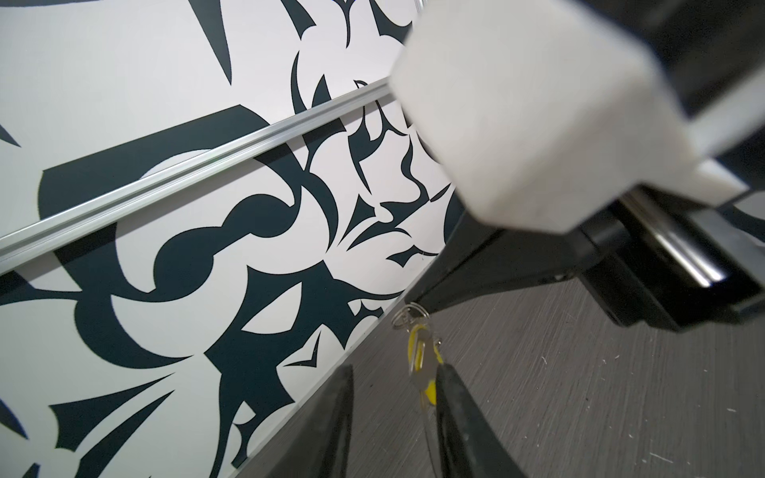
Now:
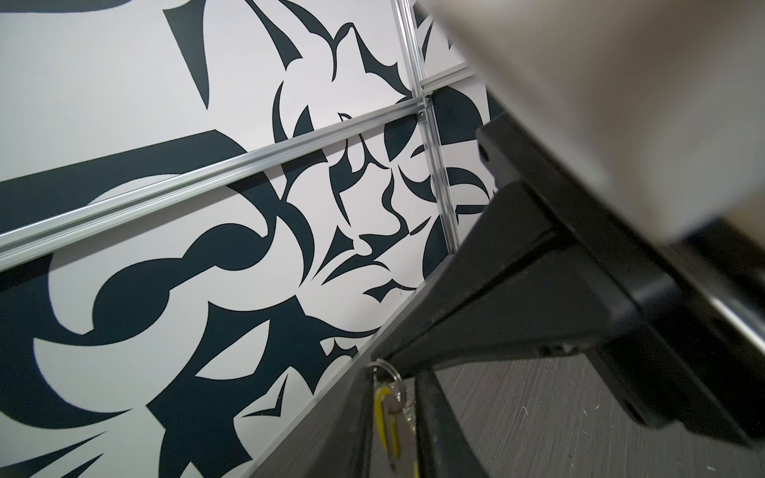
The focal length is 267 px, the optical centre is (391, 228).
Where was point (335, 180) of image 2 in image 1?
[354, 149]
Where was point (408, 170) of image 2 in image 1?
[426, 136]
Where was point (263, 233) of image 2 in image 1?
[290, 203]
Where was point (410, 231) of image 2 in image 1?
[430, 198]
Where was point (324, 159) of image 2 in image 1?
[343, 128]
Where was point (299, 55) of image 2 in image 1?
[313, 23]
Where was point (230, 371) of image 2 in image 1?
[270, 327]
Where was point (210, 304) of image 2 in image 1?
[249, 267]
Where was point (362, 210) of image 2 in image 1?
[382, 178]
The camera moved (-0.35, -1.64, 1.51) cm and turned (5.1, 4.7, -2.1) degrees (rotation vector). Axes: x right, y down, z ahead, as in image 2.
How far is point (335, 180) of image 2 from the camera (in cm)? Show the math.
Same point in image 1: (354, 149)
Lens distortion: small
With the camera's turn undone = (354, 149) rotated by (-5.1, -4.7, 2.1) degrees = (335, 172)
Parallax in y = 172 − 180 = -8 px, too small to triangulate
Depth ≈ 55.3 cm
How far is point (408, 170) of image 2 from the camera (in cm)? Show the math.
Same point in image 1: (426, 136)
Lens distortion: small
With the camera's turn undone = (426, 136) rotated by (-5.1, -4.7, 2.1) degrees = (406, 163)
Parallax in y = 163 − 170 = -7 px, too small to triangulate
Depth ≈ 71.1 cm
